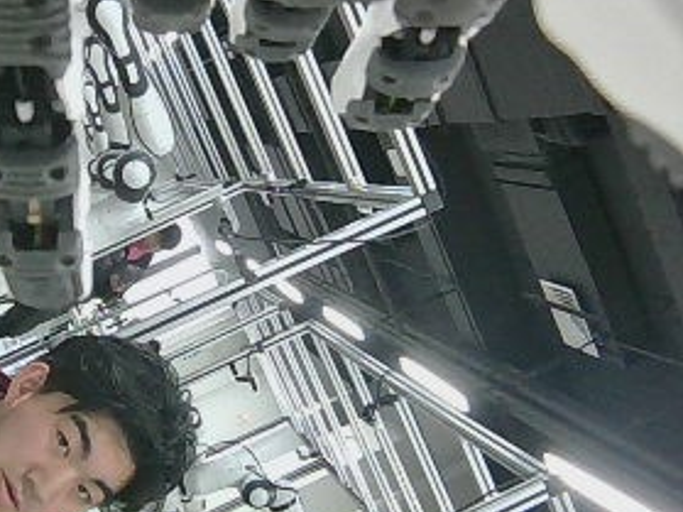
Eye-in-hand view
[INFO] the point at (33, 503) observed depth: 1.25 metres
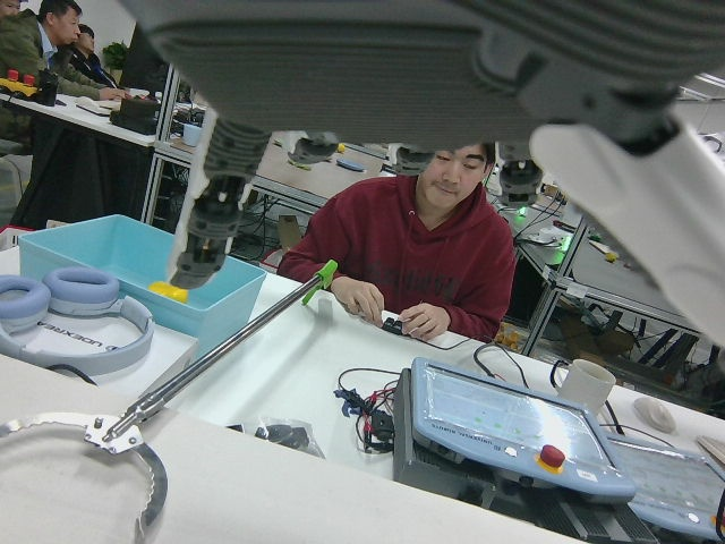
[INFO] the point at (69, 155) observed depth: 2.33 metres
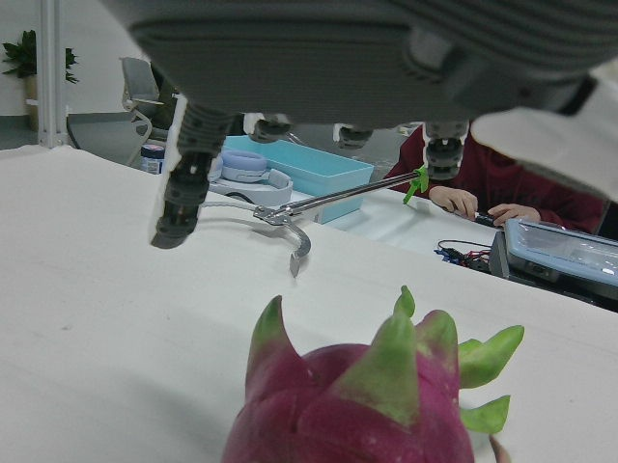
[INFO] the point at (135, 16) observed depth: 0.08 metres
